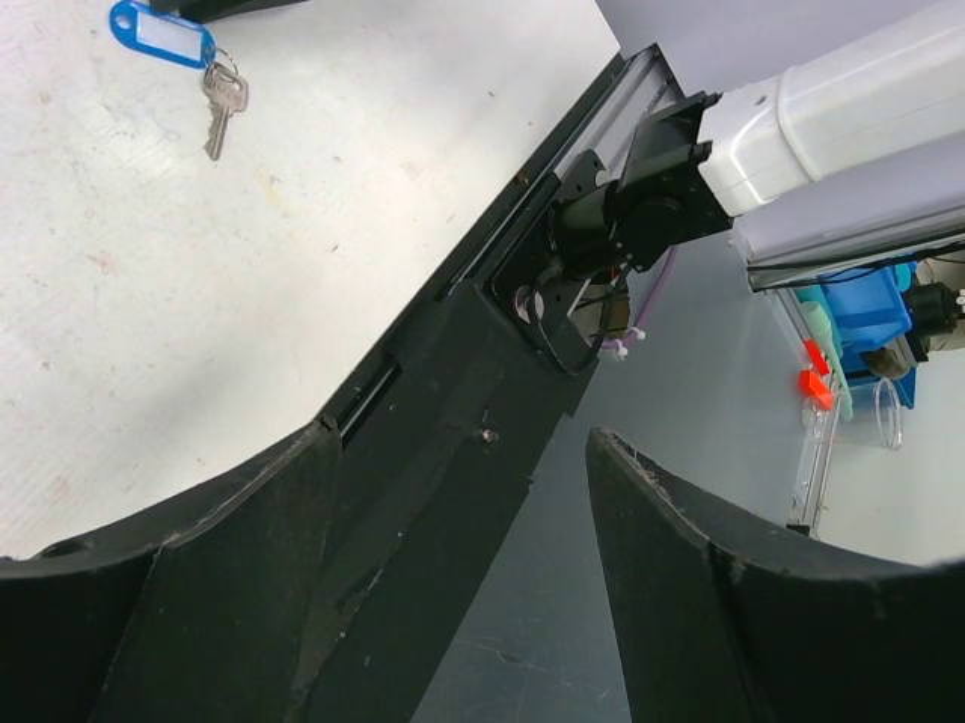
Give the straight-line distance between the small silver key at (x=226, y=89) and the tool tip.
roughly 11 in
